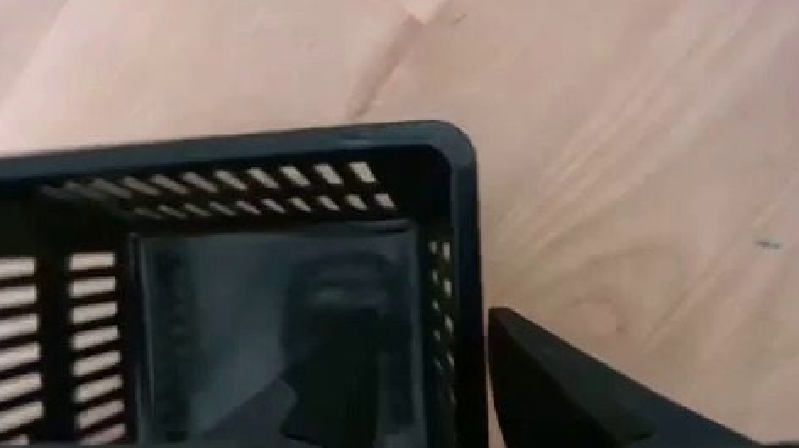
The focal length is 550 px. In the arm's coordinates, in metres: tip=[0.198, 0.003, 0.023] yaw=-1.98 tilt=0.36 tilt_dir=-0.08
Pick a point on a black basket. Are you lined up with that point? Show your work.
Black basket: pixel (153, 276)
Where the gripper would land: (431, 312)
Error right in the picture ≈ -0.083 m
Error up in the picture ≈ 0.008 m
Picture right, in the arm's axes = (cos(yaw), sin(yaw)) = (cos(-1.98), sin(-1.98)) = (-0.398, -0.917)
Picture up, in the arm's axes = (-sin(yaw), cos(yaw)) = (0.917, -0.398)
Move = error right × picture right + error up × picture up = -0.083 × (-0.398, -0.917) + 0.008 × (0.917, -0.398) = (0.040, 0.073) m
Target = tip + move = (0.198, 0.003) + (0.040, 0.073) = (0.238, 0.076) m
Distance to move = √(0.040² + 0.073²) = 0.083 m
Lined up (within 0.02 m)? 0.083 ≥ 0.02, so no
